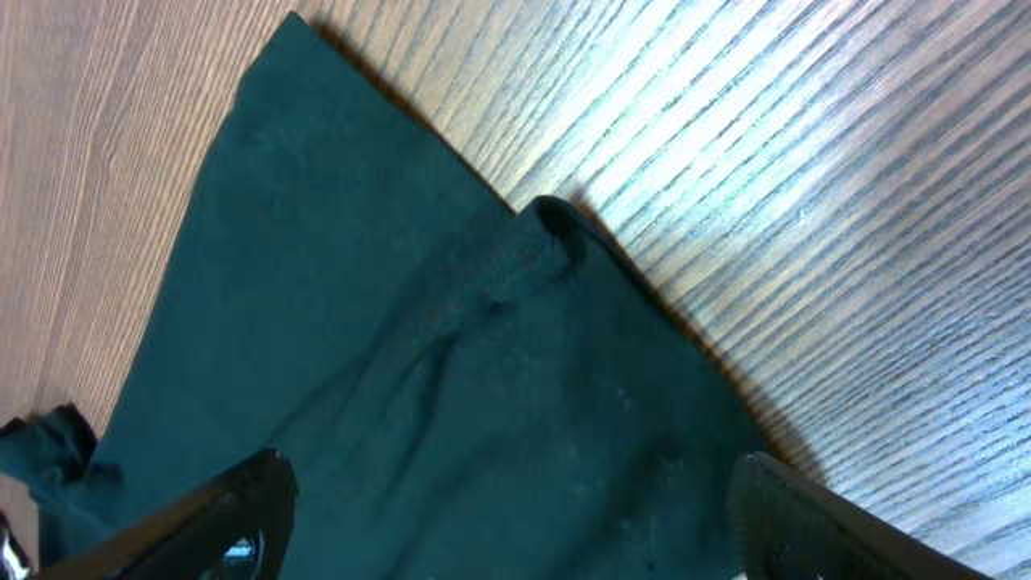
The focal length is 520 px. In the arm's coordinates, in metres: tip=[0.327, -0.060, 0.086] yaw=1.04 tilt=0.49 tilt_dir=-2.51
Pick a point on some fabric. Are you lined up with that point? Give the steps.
Fabric: at (416, 337)
Spot straight below the gripper: (630, 335)
Gap right in the picture ≈ -0.087 m
Gap up in the picture ≈ -0.014 m
Picture right, in the arm's axes = (cos(yaw), sin(yaw)) = (cos(1.04), sin(1.04)) = (0.506, 0.862)
Picture up, in the arm's axes = (-sin(yaw), cos(yaw)) = (-0.862, 0.506)
Move = gap right · picture right + gap up · picture up = -0.087 · (0.506, 0.862) + (-0.014) · (-0.862, 0.506) = (-0.032, -0.082) m
Goal = tip + move = (0.327, -0.060) + (-0.032, -0.082) = (0.295, -0.142) m
Distance to move = √((-0.032)² + (-0.082)²) = 0.088 m
Lined up (within 0.02 m)? 0.088 ≥ 0.02, so no
